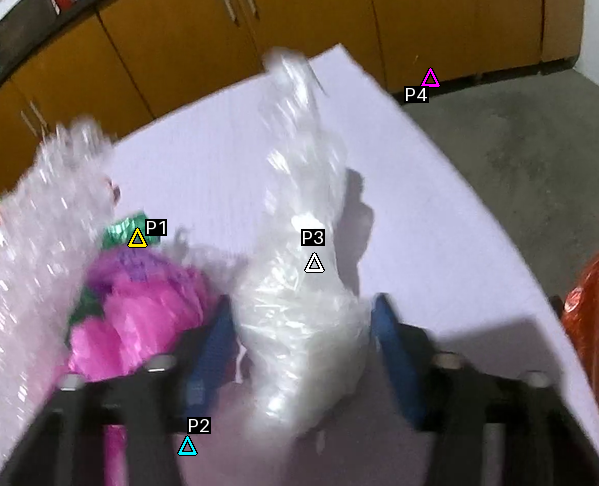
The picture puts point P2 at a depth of 12 centimetres.
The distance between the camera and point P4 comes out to 95 centimetres.
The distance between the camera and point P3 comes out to 11 centimetres.
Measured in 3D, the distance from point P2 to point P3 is 11 centimetres.
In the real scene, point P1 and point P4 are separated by 112 centimetres, point to point.
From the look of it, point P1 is 20 centimetres from the camera.
